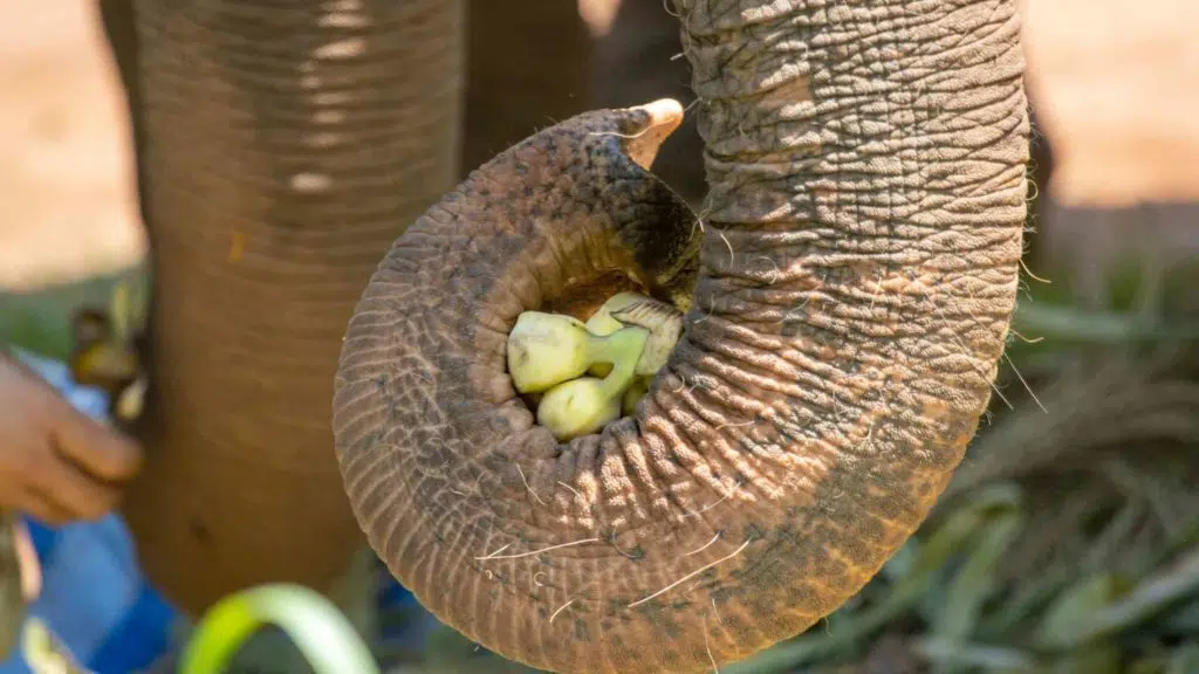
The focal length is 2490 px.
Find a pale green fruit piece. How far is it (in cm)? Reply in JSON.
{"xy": [639, 318], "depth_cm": 147.5}
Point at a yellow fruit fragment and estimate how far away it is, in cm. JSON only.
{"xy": [594, 391], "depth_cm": 145.3}
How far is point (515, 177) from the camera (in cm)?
152.0
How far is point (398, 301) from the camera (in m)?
1.484
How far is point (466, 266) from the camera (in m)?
1.490
